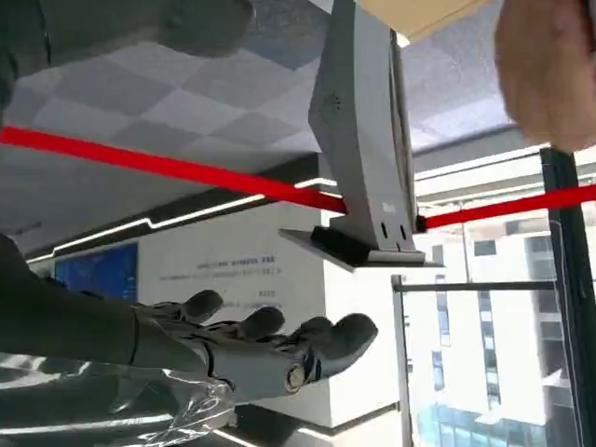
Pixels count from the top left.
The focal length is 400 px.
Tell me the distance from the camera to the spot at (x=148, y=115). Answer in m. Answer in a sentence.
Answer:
From where the picture was taken, the spot at (x=148, y=115) is about 2.43 metres away.
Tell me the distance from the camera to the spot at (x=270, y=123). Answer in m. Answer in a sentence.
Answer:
From where the picture was taken, the spot at (x=270, y=123) is about 2.66 metres away.
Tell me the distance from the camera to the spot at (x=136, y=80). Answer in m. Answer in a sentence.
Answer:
From where the picture was taken, the spot at (x=136, y=80) is about 2.02 metres away.
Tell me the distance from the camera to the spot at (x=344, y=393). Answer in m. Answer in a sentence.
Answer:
From where the picture was taken, the spot at (x=344, y=393) is about 3.20 metres away.
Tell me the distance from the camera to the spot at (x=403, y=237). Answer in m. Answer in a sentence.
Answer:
From where the picture was taken, the spot at (x=403, y=237) is about 1.27 metres away.
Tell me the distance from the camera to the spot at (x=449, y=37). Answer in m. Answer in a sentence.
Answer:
From where the picture was taken, the spot at (x=449, y=37) is about 1.89 metres away.
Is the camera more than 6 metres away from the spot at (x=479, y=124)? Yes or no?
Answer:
No.
